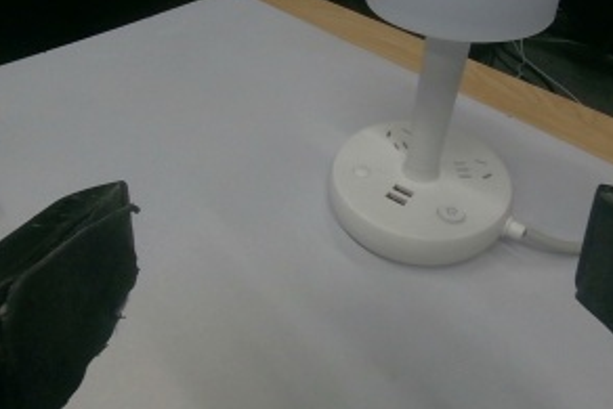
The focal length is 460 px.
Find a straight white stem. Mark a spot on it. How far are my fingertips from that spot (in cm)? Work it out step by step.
Where the fingertips would meet: at (344, 200), depth ≈ 11.2 cm
Straight white stem: at (446, 53), depth ≈ 23.1 cm
Ahead = object depth - fingertip depth = 23.1 - 11.2 = 11.9 cm
Right of the fingertips ≈ 6.1 cm
Down from the fingertips ≈ -6.7 cm
Straight-line distance = √(ahead² + right² + down²) = √(11.9² + 6.1² + (-6.7)²) = 15.0 cm
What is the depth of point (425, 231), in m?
0.261
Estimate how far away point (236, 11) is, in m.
0.553
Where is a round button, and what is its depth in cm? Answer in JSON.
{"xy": [452, 214], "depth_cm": 26.8}
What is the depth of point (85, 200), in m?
0.079
